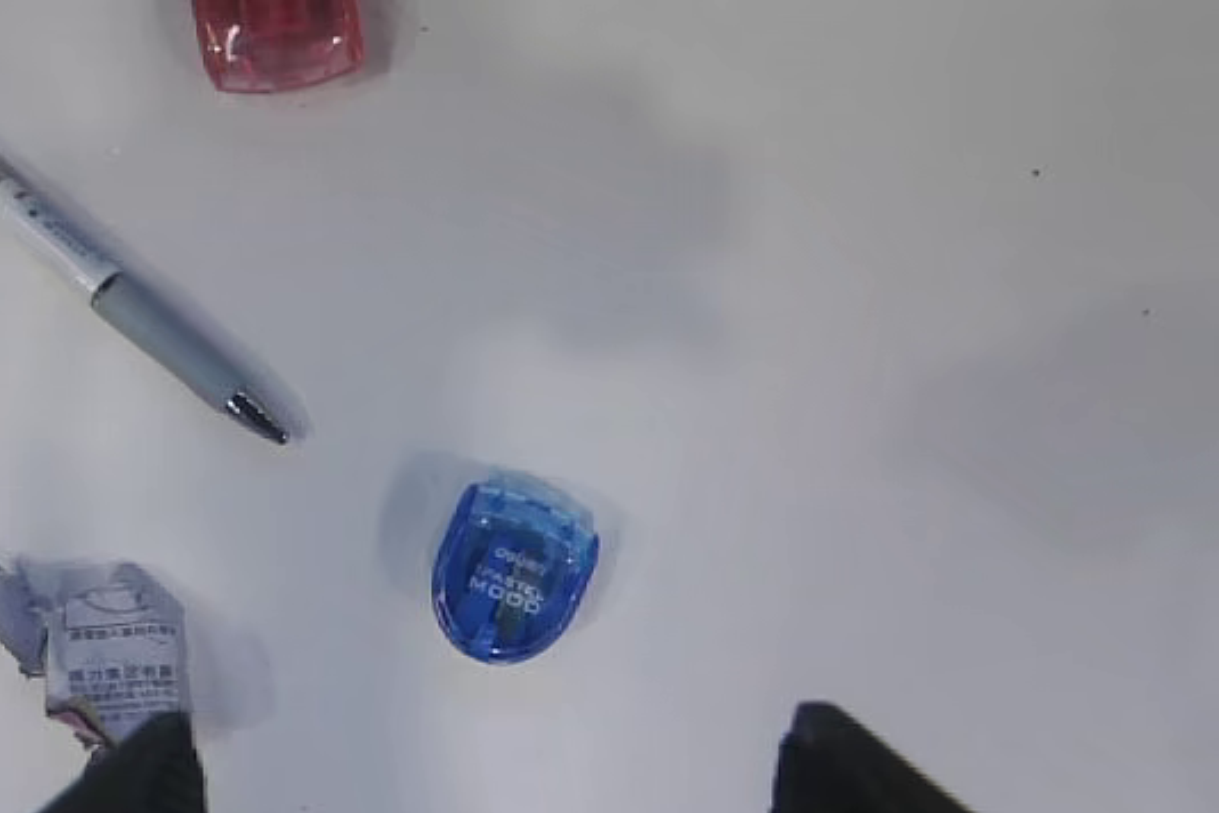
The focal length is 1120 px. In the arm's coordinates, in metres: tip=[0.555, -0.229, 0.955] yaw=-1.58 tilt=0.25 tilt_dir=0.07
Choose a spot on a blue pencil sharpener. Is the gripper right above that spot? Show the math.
Blue pencil sharpener: pixel (517, 574)
Where the gripper would land: (482, 498)
Offset right in the picture ~ 0.008 m
Offset up in the picture ~ -0.017 m
Picture right, in the arm's axes = (cos(yaw), sin(yaw)) = (cos(-1.58), sin(-1.58)) = (-0.009, -1.000)
Picture up, in the arm's axes = (-sin(yaw), cos(yaw)) = (1.000, -0.009)
Move = offset right * picture right + offset up * picture up = 0.008 * (-0.009, -1.000) + (-0.017) * (1.000, -0.009) = (-0.017, -0.008) m
Goal = tip + move = (0.555, -0.229) + (-0.017, -0.008) = (0.538, -0.237) m
Length of the move = sqrt((-0.017)**2 + (-0.008)**2) = 0.019 m
Lined up (within 0.02 m)? 0.019 < 0.02, so yes
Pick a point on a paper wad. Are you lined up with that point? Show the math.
Paper wad: pixel (103, 651)
Where the gripper would land: (482, 498)
Offset right in the picture ~ -0.089 m
Offset up in the picture ~ -0.034 m
Picture right, in the arm's axes = (cos(yaw), sin(yaw)) = (cos(-1.58), sin(-1.58)) = (-0.009, -1.000)
Picture up, in the arm's axes = (-sin(yaw), cos(yaw)) = (1.000, -0.009)
Move = offset right * picture right + offset up * picture up = -0.089 * (-0.009, -1.000) + (-0.034) * (1.000, -0.009) = (-0.033, 0.089) m
Goal = tip + move = (0.555, -0.229) + (-0.033, 0.089) = (0.522, -0.140) m
Length of the move = sqrt((-0.033)**2 + 0.089**2) = 0.095 m
Lined up (within 0.02 m)? 0.095 >= 0.02, so no
